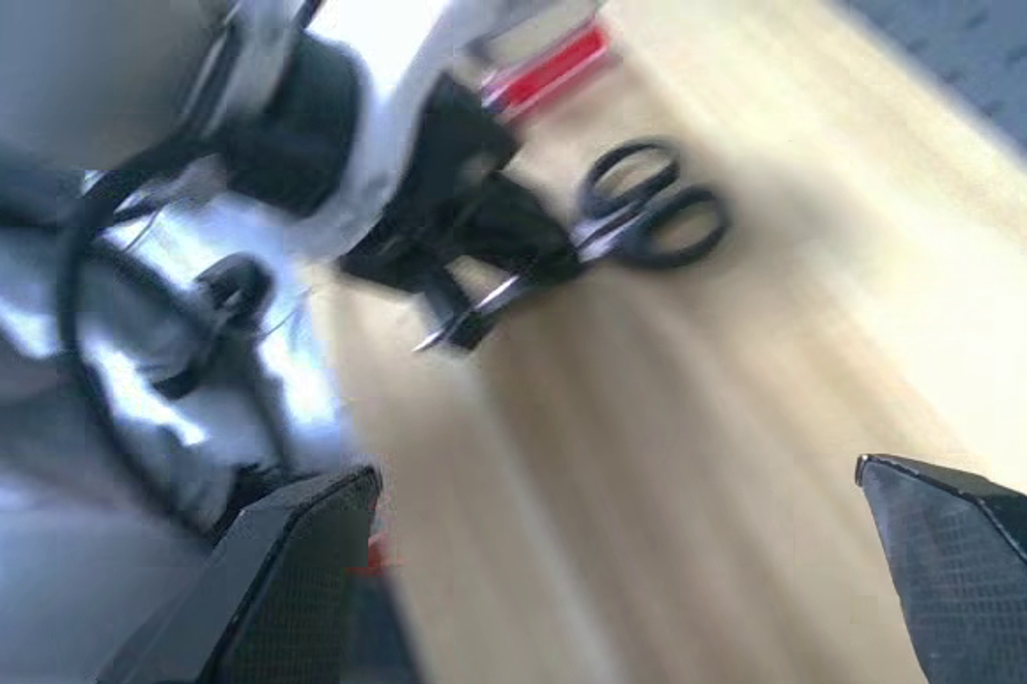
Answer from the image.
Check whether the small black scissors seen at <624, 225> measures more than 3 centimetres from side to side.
Yes.
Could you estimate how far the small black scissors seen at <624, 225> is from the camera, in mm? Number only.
276
